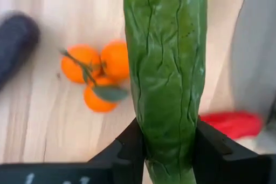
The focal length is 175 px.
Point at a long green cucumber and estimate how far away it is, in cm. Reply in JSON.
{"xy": [167, 81], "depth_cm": 6.8}
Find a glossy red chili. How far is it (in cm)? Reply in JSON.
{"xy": [231, 123], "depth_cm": 23.0}
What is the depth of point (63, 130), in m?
0.23
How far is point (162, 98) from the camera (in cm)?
7.1
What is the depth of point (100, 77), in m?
0.20
